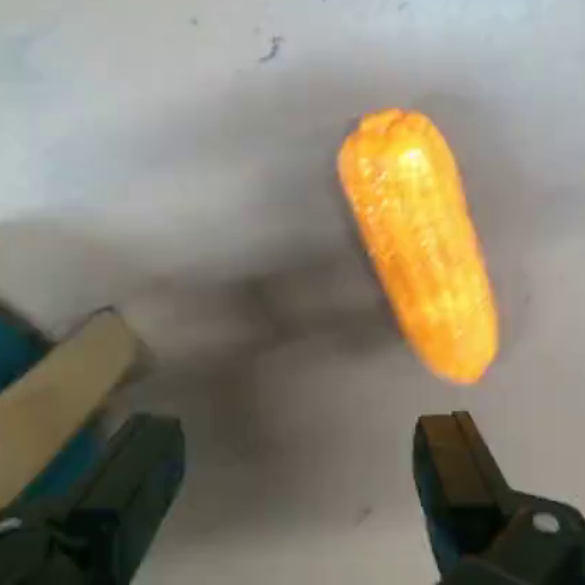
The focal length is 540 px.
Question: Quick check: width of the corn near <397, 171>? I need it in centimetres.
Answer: 4.5 cm

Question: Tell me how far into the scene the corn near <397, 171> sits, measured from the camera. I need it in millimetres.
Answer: 214 mm

